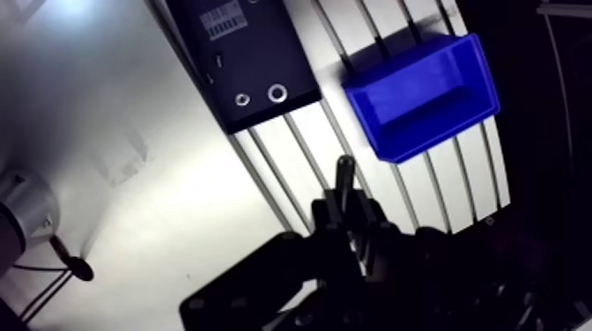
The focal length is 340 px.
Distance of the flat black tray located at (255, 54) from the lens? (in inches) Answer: 15.5
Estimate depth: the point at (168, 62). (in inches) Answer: 15.5
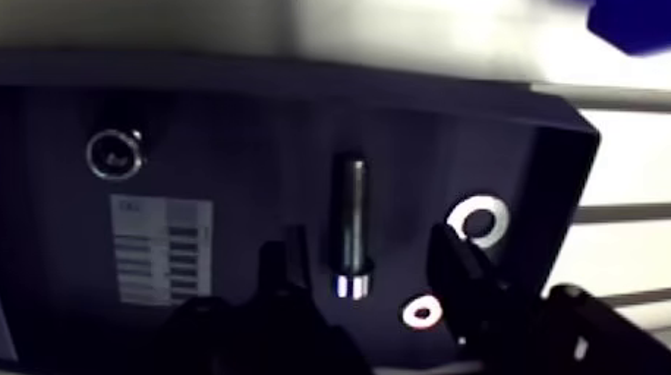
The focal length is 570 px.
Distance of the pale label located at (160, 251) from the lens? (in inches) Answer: 7.7
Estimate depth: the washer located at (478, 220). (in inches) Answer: 7.8
